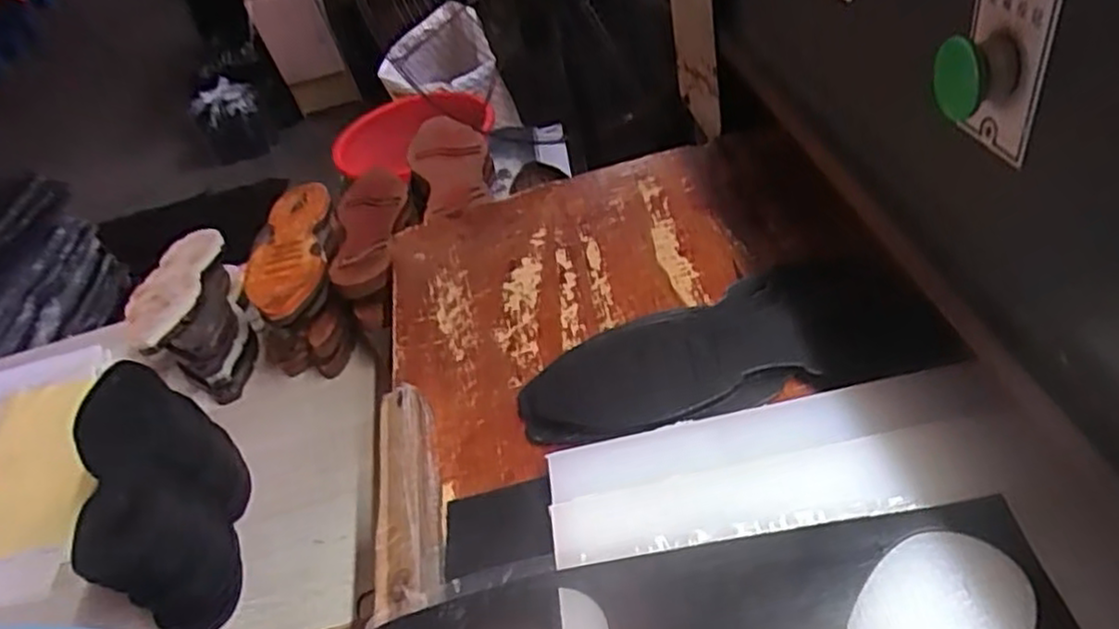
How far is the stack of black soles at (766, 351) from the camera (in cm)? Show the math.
Edges: (516, 401), (937, 308)
Actual size ≈ 34.1 cm
Size in the image = √((937 - 516)² + (401 - 308)²) = 431 px
Focal length ≈ 720 px
Depth = focal length × actual size / size in the image = 720 × 34.1 / 431 = 57.0 cm
